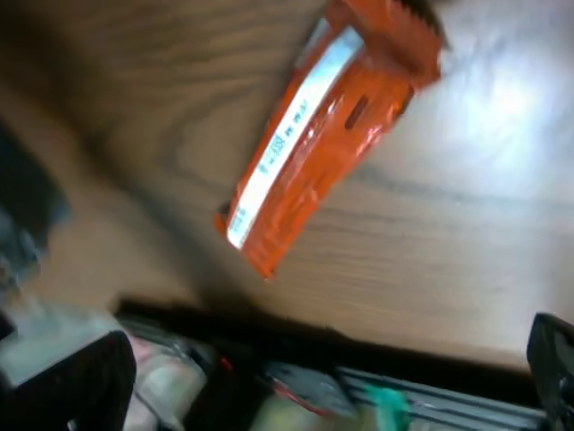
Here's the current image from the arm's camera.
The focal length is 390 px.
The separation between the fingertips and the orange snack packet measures 3.5 inches.
